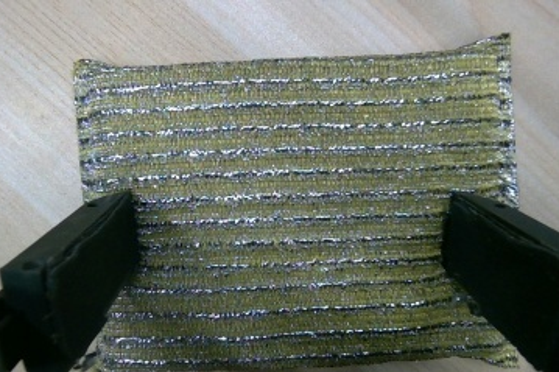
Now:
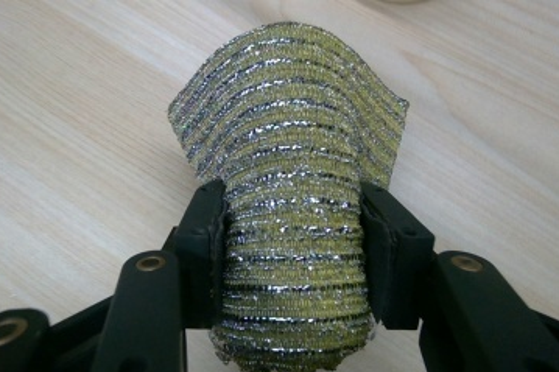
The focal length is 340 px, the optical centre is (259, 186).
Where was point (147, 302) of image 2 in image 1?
on the gripper
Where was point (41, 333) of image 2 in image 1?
on the gripper
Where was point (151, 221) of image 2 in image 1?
[45, 130]
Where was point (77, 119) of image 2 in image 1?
out of view
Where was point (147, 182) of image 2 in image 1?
[45, 76]
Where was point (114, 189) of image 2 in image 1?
out of view
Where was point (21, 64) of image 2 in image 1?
out of view
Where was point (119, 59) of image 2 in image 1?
out of view
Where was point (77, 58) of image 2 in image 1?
out of view
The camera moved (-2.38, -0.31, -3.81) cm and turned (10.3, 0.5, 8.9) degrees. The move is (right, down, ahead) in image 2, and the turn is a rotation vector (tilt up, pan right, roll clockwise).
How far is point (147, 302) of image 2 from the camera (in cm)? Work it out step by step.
In image 1: it moves with the camera, so can't triangulate
Depth ~ 5.8 cm
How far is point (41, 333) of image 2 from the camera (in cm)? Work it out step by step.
In image 1: it moves with the camera, so can't triangulate
Depth ~ 5.5 cm
